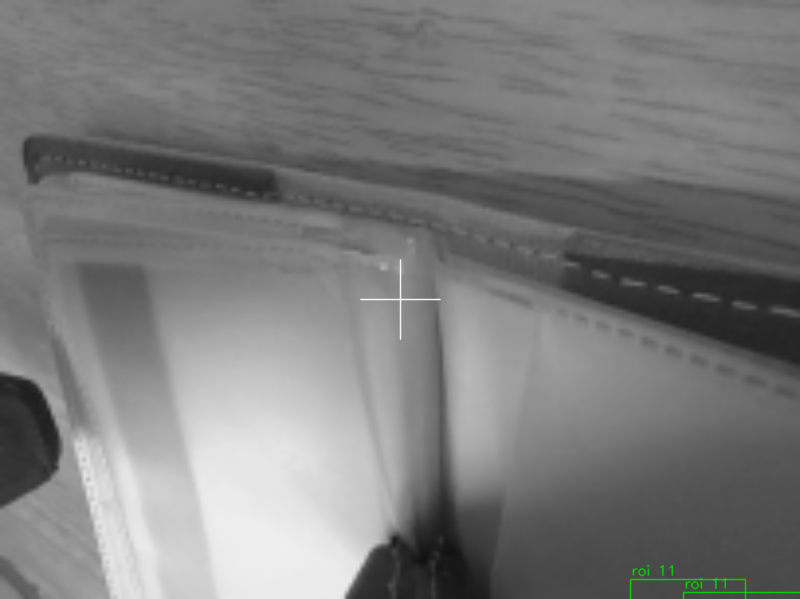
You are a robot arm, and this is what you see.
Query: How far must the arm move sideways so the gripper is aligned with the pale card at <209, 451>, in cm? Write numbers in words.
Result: left three centimetres
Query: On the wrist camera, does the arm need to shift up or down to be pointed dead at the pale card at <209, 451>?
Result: up
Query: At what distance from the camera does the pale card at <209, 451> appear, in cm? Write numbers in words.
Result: ten centimetres
